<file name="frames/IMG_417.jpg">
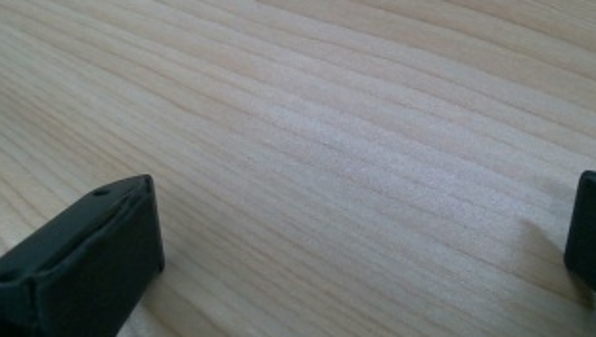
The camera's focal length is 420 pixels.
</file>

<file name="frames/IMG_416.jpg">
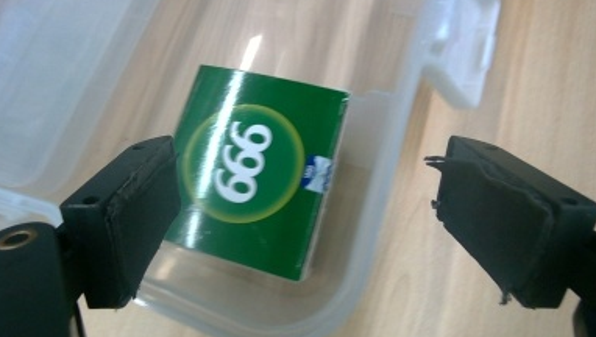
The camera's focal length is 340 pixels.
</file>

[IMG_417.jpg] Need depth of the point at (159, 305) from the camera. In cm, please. Approximately 10 cm.
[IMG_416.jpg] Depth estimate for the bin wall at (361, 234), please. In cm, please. Approximately 21 cm.
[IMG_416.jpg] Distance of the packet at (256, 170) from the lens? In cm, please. Estimated at 15 cm.
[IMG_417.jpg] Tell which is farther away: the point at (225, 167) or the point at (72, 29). the point at (72, 29)
